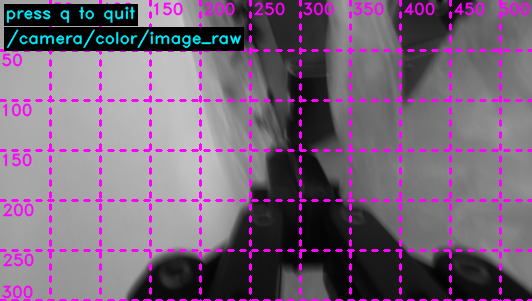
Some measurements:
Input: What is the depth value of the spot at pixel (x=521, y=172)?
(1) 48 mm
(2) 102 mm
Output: 2
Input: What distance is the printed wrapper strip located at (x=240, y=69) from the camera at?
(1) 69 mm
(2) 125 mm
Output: 2
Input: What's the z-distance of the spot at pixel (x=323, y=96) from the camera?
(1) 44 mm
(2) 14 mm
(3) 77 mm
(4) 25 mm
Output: 3
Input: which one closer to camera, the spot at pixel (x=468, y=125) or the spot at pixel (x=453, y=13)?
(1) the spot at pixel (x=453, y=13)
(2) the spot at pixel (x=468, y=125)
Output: 1
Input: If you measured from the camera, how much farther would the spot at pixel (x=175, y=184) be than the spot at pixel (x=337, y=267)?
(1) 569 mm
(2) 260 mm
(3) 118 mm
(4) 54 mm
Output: 4
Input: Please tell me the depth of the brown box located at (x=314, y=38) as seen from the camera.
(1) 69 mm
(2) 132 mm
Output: 1
